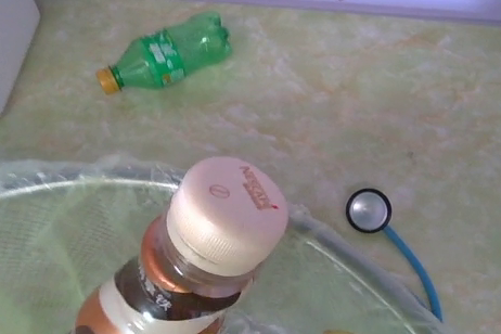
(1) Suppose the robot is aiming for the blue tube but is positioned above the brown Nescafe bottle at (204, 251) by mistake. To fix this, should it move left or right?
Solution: right
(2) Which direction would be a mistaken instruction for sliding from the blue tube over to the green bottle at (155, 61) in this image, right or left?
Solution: right
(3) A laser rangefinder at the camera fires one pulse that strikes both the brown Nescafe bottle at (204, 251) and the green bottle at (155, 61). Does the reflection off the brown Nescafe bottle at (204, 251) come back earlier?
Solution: yes
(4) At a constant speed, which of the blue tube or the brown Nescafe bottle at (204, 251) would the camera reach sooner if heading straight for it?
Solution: the brown Nescafe bottle
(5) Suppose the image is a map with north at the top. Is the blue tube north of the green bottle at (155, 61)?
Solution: no
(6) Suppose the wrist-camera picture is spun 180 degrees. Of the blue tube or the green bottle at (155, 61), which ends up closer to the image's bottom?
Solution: the green bottle
